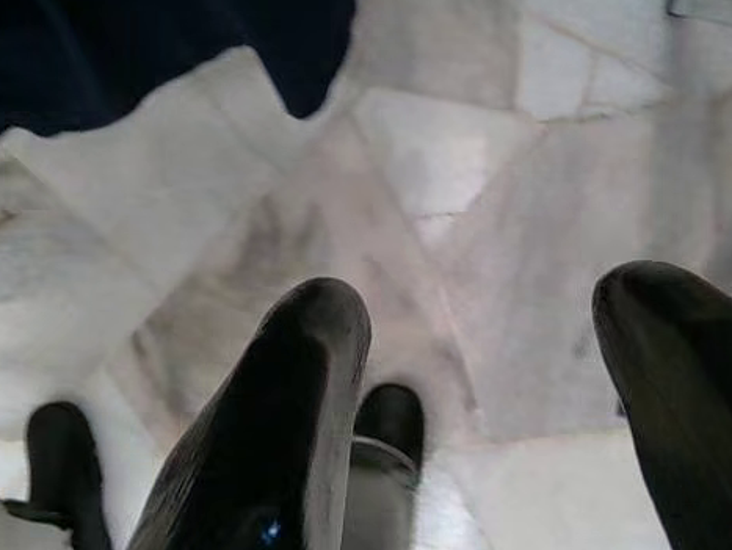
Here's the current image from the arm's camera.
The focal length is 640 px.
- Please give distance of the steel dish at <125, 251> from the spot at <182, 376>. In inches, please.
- no steel dish visible
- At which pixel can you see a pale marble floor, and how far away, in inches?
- <508, 177>, 24.5 inches
